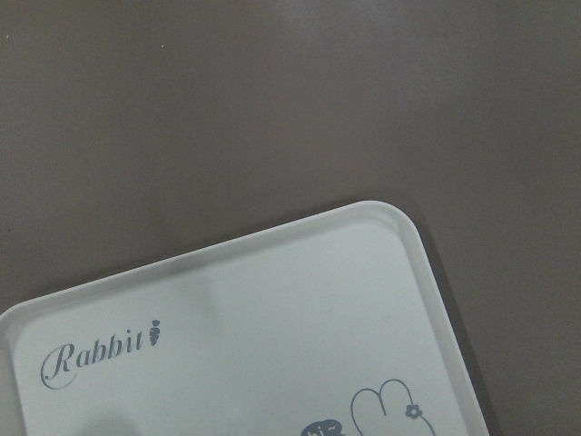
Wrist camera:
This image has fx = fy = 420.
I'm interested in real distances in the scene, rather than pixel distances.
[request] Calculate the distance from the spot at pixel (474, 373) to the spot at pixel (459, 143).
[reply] Roughly 0.164 m.
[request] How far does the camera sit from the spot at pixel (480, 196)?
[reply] Roughly 0.307 m.
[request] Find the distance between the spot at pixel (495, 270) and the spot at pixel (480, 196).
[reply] Roughly 0.054 m.
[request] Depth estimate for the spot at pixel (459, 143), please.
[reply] Roughly 0.314 m.
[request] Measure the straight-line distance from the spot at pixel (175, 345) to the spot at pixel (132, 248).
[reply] Roughly 0.075 m.
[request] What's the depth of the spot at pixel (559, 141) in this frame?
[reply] Roughly 0.314 m.
